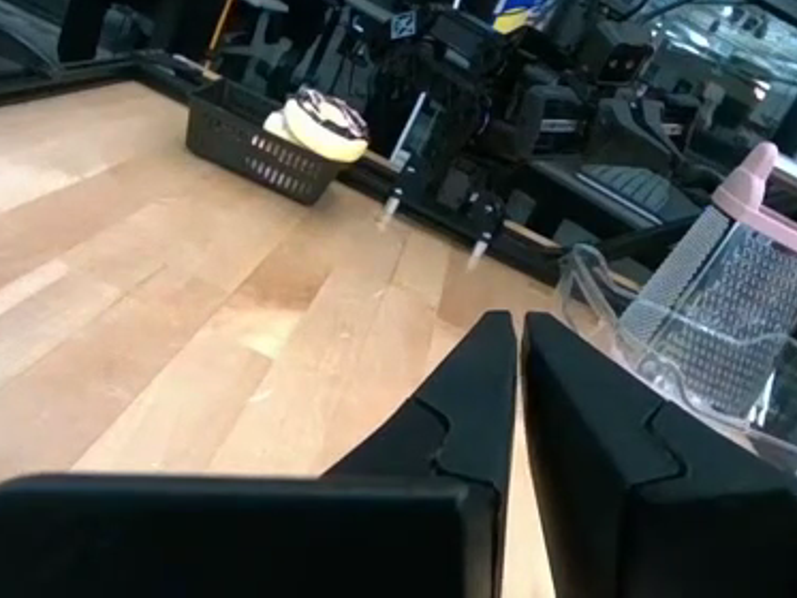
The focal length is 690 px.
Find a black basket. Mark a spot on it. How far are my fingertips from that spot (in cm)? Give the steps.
Where the fingertips would meet: at (512, 341), depth ≈ 11.0 cm
Black basket: at (225, 137), depth ≈ 63.3 cm
Ahead = object depth - fingertip depth = 63.3 - 11.0 = 52.3 cm
Right of the fingertips ≈ -21.5 cm
Down from the fingertips ≈ -9.5 cm
Straight-line distance = √(ahead² + right² + down²) = √(52.3² + (-21.5)² + (-9.5)²) = 57.3 cm
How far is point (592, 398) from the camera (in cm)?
7.5
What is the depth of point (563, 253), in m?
0.79
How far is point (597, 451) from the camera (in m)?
0.07
